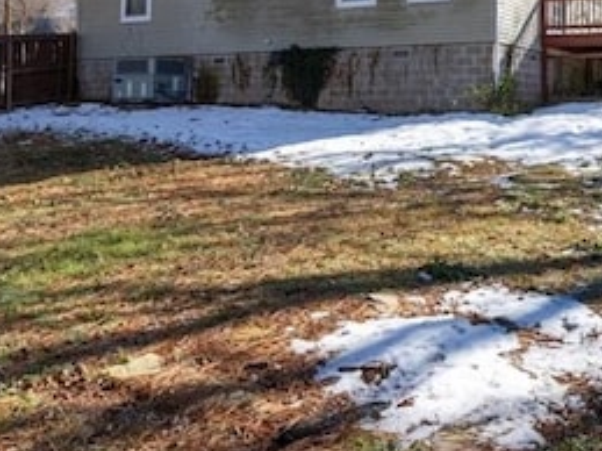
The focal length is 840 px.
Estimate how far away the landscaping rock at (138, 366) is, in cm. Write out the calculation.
Edges: (106, 372), (164, 361)
True size ≈ 24.9 cm
Size in pixels = √((164 - 106)² + (372 - 361)²) = 59 px
Depth = focal length × true size / size in pixels = 840 × 24.9 / 59 = 354.5 cm
